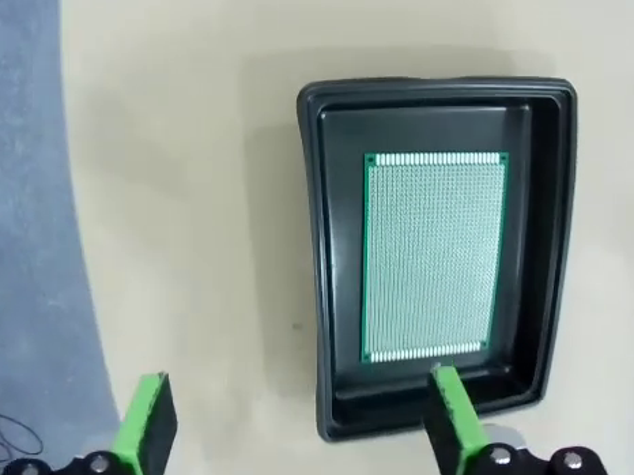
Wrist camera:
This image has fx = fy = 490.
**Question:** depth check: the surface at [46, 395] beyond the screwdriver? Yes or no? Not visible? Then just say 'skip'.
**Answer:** skip

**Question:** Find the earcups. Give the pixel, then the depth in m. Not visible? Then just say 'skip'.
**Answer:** skip

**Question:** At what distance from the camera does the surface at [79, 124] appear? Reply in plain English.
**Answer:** Around 0.219 m.

